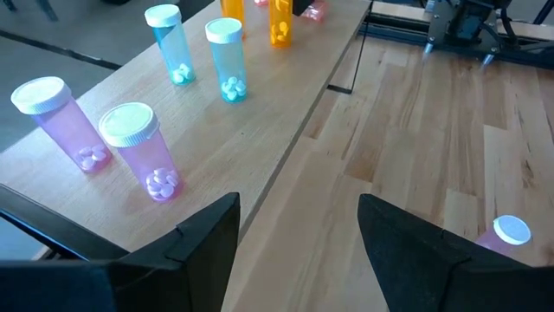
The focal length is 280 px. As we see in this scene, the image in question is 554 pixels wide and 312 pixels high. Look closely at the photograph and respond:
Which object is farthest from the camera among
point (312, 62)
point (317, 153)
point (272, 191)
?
point (317, 153)

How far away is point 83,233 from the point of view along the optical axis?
16.5 cm

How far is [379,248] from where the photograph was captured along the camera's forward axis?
3.52 inches

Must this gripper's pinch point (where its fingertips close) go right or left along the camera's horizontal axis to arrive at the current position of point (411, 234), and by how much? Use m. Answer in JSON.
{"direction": "right", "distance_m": 0.025}

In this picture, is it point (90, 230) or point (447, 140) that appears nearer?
point (90, 230)

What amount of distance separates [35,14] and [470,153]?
3.68m

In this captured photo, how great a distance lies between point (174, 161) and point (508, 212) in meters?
0.38

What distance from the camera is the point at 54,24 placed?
2.50 metres

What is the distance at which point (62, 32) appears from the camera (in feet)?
7.88

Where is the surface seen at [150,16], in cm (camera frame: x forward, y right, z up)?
(21.8, -10.1, 11.1)

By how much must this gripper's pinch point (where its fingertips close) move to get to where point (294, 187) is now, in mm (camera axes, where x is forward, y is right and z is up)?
(252, 10, -18)

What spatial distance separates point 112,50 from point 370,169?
247.9cm

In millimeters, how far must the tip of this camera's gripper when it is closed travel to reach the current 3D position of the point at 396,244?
38

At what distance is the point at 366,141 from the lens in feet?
1.34

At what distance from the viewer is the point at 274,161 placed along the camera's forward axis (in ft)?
0.65

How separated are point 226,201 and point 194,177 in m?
0.10

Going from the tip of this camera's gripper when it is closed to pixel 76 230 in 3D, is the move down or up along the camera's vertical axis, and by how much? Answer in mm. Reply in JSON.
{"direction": "down", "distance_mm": 24}

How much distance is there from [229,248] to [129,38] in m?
2.76

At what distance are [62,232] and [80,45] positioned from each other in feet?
9.00

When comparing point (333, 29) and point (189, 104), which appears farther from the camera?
point (333, 29)

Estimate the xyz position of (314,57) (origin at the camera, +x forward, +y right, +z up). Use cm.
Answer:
(28.4, 3.6, 10.2)

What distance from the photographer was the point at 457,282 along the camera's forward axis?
5.8cm

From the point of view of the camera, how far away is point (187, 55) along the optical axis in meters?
0.25

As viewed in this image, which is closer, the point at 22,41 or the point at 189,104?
the point at 189,104

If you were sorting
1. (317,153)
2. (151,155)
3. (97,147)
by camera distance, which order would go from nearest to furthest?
(151,155) < (97,147) < (317,153)

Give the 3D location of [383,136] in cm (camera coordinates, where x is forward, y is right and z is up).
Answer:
(41.6, 15.6, 3.2)

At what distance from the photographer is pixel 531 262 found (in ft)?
0.97
